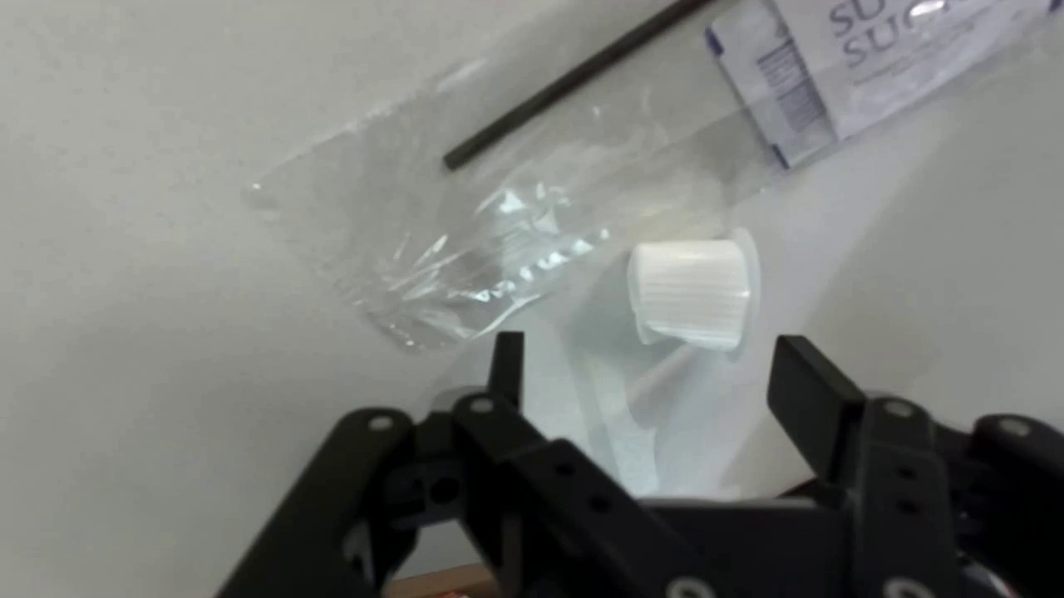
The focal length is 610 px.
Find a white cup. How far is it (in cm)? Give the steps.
Position in the image: (695, 291)
Endpoints: (688, 241), (692, 344)
Span in the image = sqrt((692 - 688)**2 + (344 - 241)**2) = 103 px
True span ~ 2.6 cm
Depth = focal length * true span / span in the image = 610 * 2.6 / 103 = 15.4 cm
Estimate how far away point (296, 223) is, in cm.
14.5
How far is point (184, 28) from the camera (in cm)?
11.5
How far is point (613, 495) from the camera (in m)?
0.088
